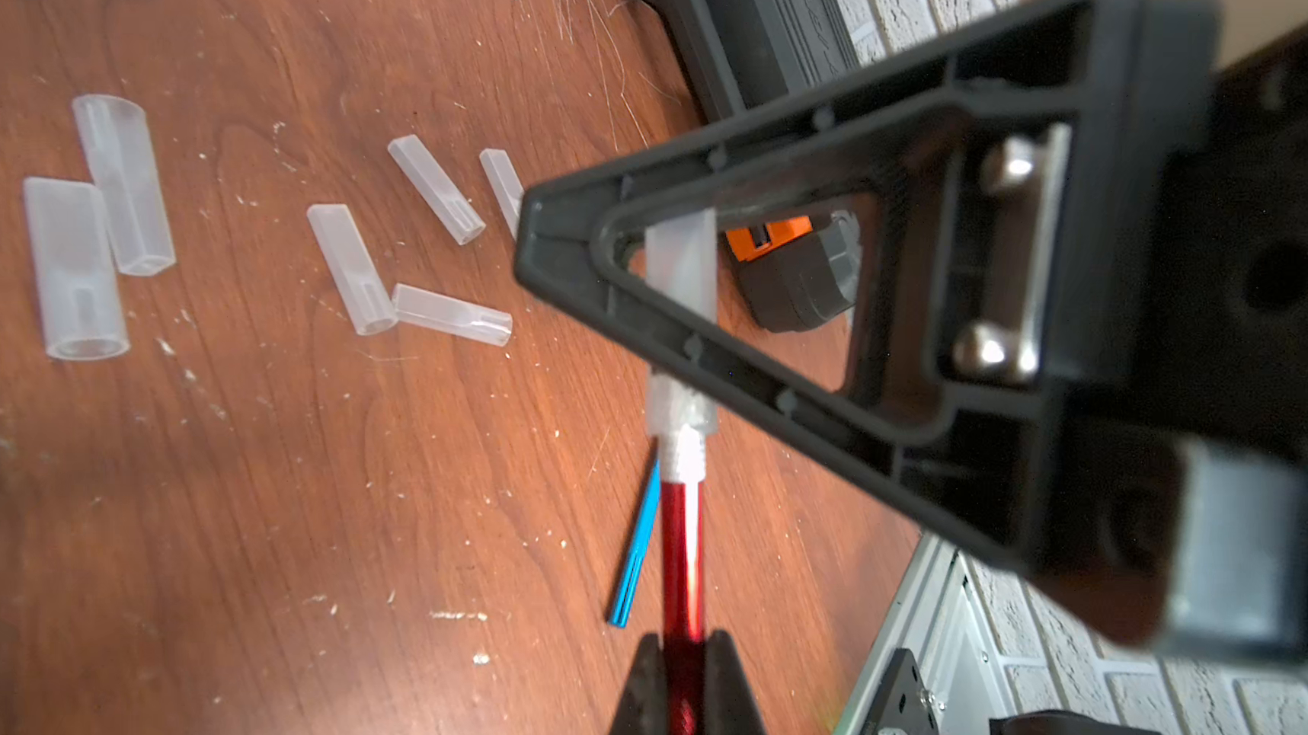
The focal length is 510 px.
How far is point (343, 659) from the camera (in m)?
0.144
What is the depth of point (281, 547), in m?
0.140
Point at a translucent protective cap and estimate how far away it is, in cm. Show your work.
Position in the image: (108, 119)
Edge pixels: (104, 95), (153, 274)
Apparent size = √((153 - 104)² + (274 - 95)²) = 186 px
Physical size ≈ 4.7 cm
Depth = focal length · physical size / apparent size = 510 · 4.7 / 186 = 12.9 cm
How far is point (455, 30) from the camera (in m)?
0.235
